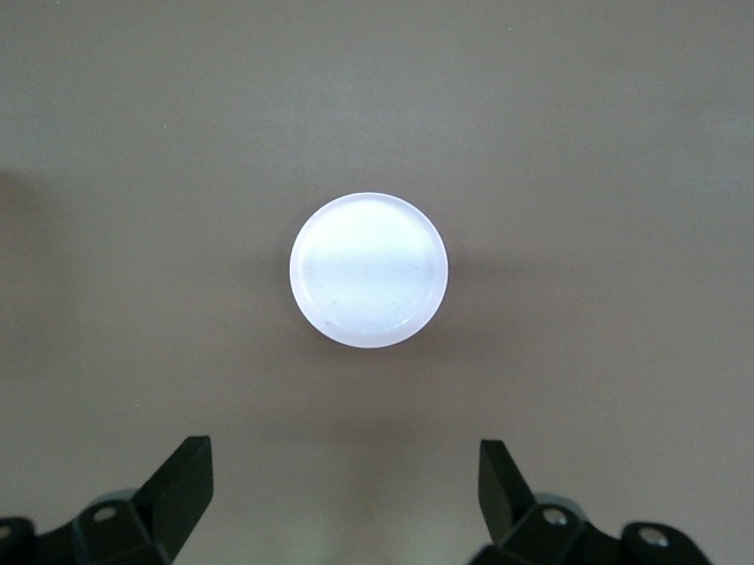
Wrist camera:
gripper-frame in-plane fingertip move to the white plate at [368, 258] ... 0.0 cm right and 4.7 cm up
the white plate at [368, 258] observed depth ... 53.6 cm
